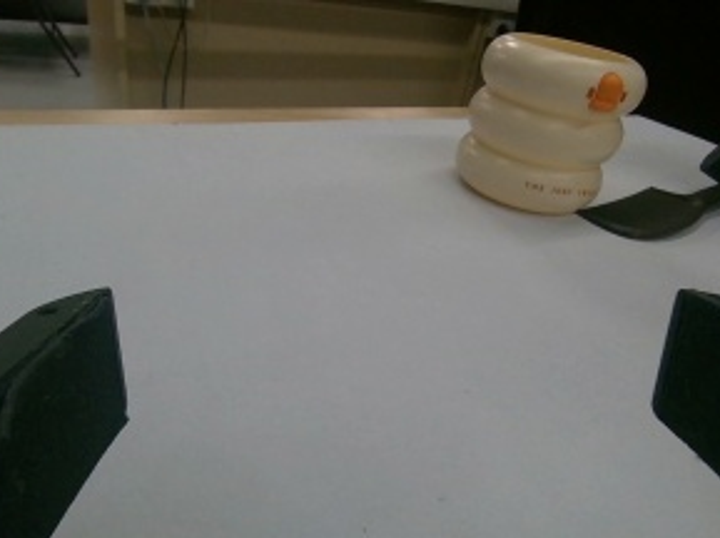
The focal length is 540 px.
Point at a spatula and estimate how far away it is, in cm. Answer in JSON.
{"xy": [661, 210], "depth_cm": 39.3}
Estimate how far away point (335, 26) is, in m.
1.617
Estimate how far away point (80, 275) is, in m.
0.238
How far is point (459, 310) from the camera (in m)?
0.261
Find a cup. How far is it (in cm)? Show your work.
Pixel: (554, 118)
Edge pixels: (469, 102), (620, 147)
Span in pixels = √((620 - 469)² + (147 - 102)²) = 158 px
Real span ≈ 10.2 cm
Depth = focal length · real span / span in pixels = 540 · 10.2 / 158 = 34.9 cm
